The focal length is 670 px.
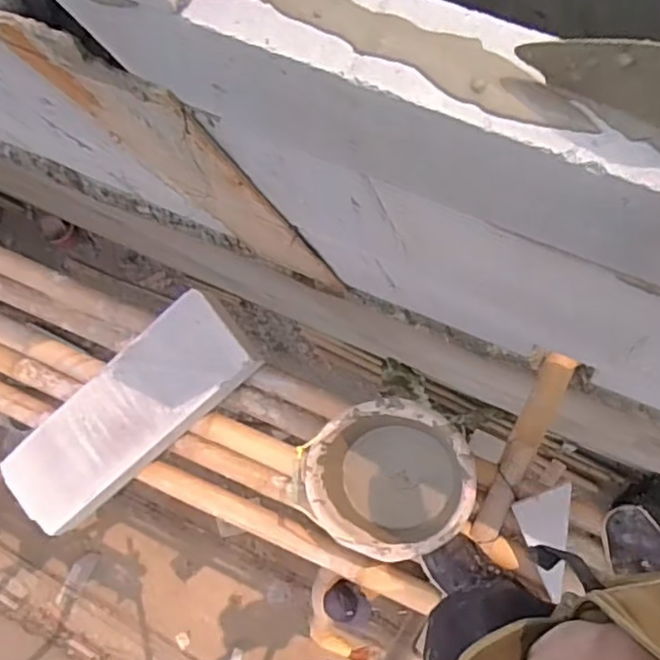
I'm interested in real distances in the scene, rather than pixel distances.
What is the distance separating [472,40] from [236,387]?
3.454ft

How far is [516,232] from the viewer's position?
638 millimetres

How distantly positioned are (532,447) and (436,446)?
21.0 centimetres

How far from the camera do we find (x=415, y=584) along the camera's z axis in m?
1.30

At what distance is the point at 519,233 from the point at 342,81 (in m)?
0.23

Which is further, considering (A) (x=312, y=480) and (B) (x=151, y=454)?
(B) (x=151, y=454)

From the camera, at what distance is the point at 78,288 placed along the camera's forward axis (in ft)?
5.33

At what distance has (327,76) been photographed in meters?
0.51

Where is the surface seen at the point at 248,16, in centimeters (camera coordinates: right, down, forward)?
(-5.8, -22.8, 52.5)

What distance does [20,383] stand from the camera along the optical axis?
1.65 m

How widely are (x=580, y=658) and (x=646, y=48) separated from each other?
0.33 meters

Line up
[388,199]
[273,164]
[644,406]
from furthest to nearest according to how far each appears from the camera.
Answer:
1. [644,406]
2. [273,164]
3. [388,199]

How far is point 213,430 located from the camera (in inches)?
57.61

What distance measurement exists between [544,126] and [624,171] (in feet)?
0.20

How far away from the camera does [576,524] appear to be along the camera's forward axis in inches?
49.60

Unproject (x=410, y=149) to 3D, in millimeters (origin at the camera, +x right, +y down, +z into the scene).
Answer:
(68, -148, 565)

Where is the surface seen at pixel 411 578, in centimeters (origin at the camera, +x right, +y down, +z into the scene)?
(16.4, 50.3, 130.1)

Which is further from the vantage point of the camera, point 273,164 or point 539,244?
point 273,164

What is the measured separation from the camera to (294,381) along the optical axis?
1.45 meters

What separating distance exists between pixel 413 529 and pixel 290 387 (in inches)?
15.89

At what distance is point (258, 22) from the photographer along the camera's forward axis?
1.713 ft

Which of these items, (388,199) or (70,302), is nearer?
(388,199)

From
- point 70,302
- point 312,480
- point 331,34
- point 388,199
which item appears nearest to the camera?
point 331,34
